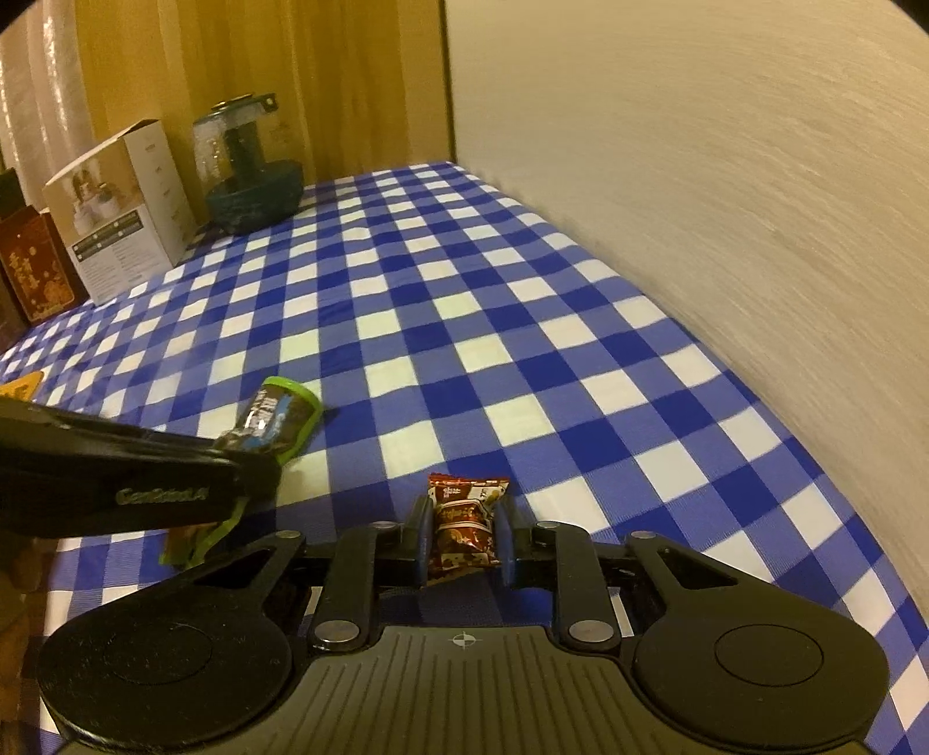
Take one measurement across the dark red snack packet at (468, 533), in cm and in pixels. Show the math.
Real size ~ 3.1 cm
Edge pixels: (468, 478), (468, 566)
Size in pixels = 566 - 478 = 88 px
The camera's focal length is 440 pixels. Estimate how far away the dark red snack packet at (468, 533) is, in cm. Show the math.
Distance from the camera = focal length * real size / size in pixels = 440 * 3.1 / 88 = 15.5 cm
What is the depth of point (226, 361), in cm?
27.2
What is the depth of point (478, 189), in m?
0.47
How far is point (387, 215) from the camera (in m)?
0.43
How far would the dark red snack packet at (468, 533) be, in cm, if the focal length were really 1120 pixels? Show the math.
Distance from the camera = focal length * real size / size in pixels = 1120 * 3.1 / 88 = 39.5 cm
